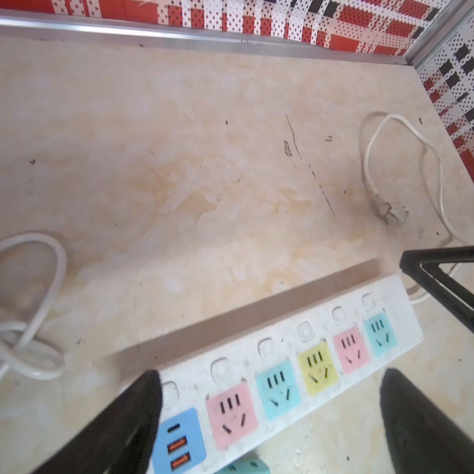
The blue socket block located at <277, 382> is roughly 1.3 inches across.
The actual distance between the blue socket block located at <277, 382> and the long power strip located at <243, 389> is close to 1.2 inches.
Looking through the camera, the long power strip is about 8.4 inches away.
